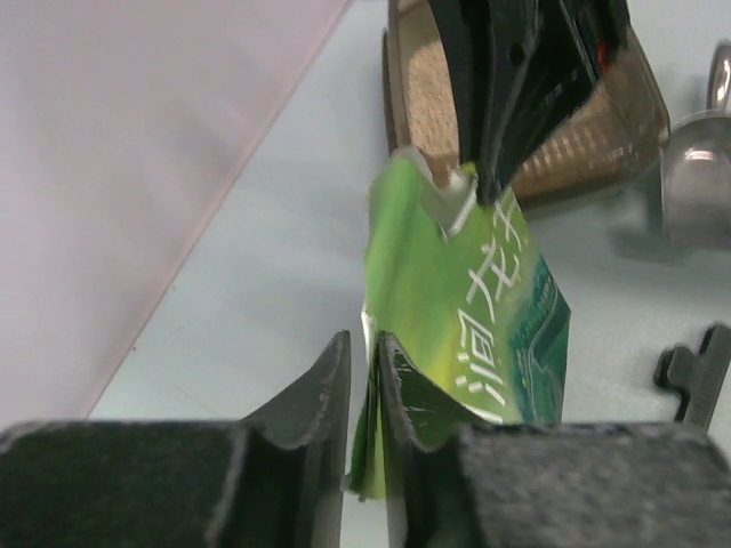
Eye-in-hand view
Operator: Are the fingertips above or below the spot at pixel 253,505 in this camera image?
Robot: above
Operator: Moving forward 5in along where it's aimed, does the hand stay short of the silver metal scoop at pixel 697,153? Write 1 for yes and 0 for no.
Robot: 1
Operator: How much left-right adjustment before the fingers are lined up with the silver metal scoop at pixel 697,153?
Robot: right: 32cm
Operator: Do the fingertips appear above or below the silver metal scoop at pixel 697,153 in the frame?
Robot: below
